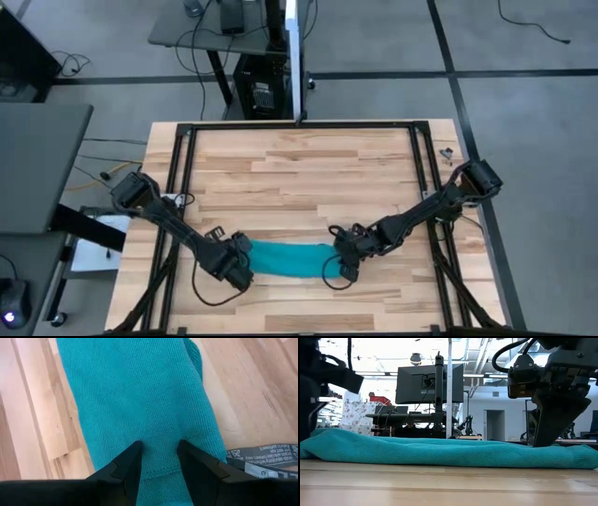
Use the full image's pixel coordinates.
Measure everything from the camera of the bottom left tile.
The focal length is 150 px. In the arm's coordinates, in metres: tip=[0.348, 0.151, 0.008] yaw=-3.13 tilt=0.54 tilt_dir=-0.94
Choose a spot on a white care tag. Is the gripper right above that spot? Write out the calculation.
White care tag: at (261, 472)
Going straight down, the gripper lands at: (163, 448)
Error right in the picture: about 0.064 m
Error up in the picture: about -0.015 m
Picture right, in the arm's axes = (cos(yaw), sin(yaw)) = (cos(-3.13), sin(-3.13)) = (-1.000, -0.012)
Picture up, in the arm's axes = (-sin(yaw), cos(yaw)) = (0.012, -1.000)
Move = error right * picture right + error up * picture up = 0.064 * (-1.000, -0.012) + (-0.015) * (0.012, -1.000) = (-0.064, 0.014) m
New position = tip + move = (0.348, 0.151) + (-0.064, 0.014) = (0.284, 0.165) m
Length of the move = sqrt((-0.064)^2 + 0.014^2) = 0.066 m
Lined up (within 0.02 m)? 0.066 >= 0.02, so no
